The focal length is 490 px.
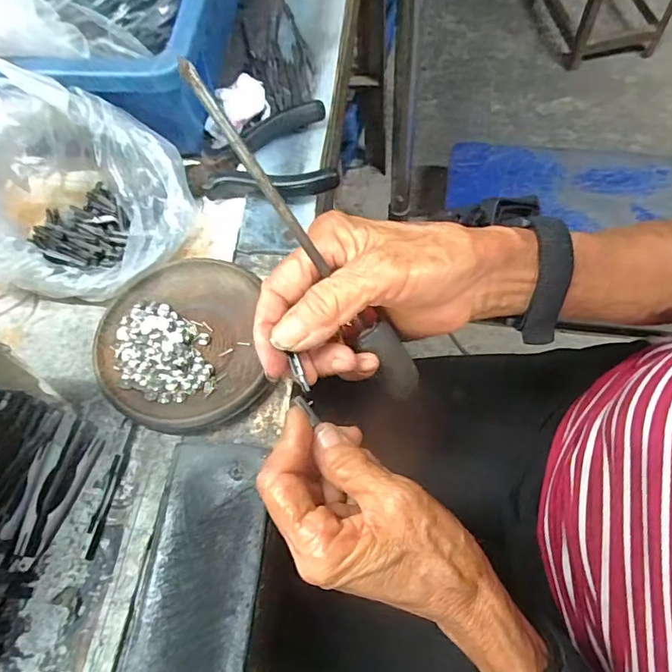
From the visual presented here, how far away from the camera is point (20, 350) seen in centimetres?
33.5

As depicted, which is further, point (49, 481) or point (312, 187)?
point (312, 187)

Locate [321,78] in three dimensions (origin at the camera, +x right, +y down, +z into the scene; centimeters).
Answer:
(-0.9, -19.8, 43.5)

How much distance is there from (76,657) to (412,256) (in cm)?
25.8

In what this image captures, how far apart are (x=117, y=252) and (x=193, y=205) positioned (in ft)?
0.20

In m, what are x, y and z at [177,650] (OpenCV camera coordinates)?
(-0.077, 0.154, 0.225)

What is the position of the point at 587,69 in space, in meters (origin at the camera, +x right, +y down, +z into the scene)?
(0.664, -0.678, 1.388)

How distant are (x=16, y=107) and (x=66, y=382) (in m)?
0.16

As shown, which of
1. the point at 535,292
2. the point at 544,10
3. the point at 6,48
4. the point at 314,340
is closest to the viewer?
the point at 314,340

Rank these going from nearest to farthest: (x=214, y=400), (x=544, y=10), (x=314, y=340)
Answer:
1. (x=314, y=340)
2. (x=214, y=400)
3. (x=544, y=10)

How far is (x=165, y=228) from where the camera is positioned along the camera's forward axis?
0.36 meters

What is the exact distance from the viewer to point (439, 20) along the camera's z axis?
1.61m

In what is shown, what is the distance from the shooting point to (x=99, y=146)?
0.35 m

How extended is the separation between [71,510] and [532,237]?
291 millimetres

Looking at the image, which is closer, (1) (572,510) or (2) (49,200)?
(1) (572,510)

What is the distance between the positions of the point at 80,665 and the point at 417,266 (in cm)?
25.6

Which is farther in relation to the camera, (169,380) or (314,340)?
(169,380)

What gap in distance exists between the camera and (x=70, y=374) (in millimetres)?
321

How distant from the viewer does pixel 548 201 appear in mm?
1047

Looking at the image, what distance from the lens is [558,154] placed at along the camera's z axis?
3.639 ft

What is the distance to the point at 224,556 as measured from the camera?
9.71 inches

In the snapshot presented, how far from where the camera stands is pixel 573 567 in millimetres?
268

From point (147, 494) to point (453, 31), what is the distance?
171.3 cm
